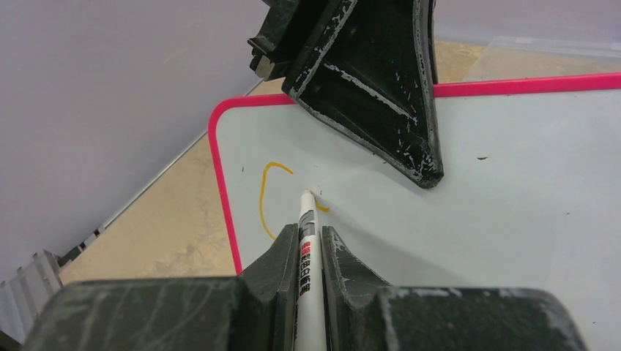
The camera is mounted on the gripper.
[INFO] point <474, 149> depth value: 150 millimeters
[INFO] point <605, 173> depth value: 132 millimeters
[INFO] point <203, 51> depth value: 611 millimeters
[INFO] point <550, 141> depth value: 137 millimeters
